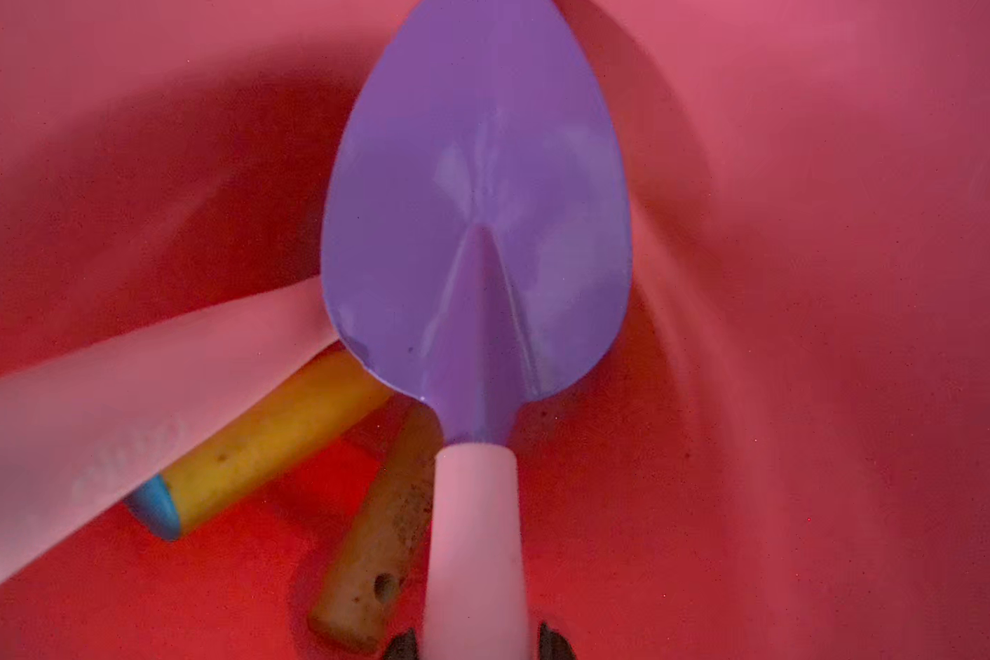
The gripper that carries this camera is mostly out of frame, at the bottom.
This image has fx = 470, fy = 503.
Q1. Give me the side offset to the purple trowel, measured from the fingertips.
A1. 0.1 cm to the right.

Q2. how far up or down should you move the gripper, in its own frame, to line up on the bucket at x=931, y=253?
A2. 7.2 cm up.

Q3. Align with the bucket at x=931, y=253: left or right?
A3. Right.

